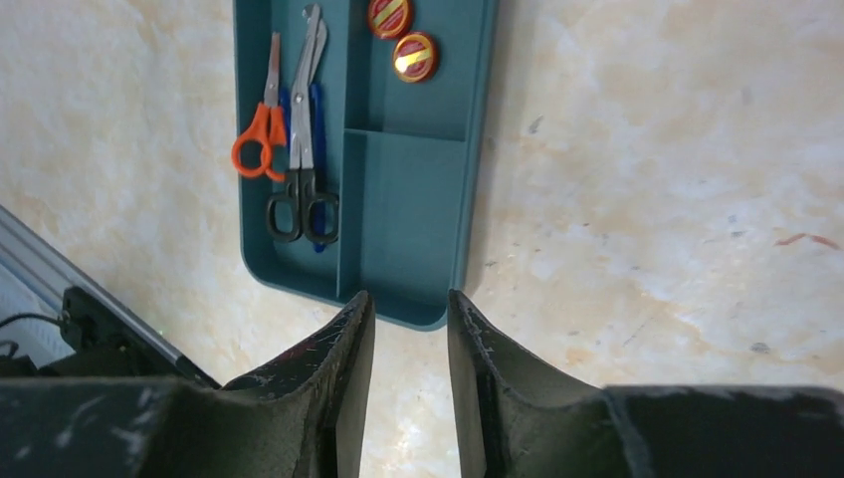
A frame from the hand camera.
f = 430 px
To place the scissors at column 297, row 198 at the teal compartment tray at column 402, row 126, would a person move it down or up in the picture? up
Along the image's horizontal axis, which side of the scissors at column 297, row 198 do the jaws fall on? right
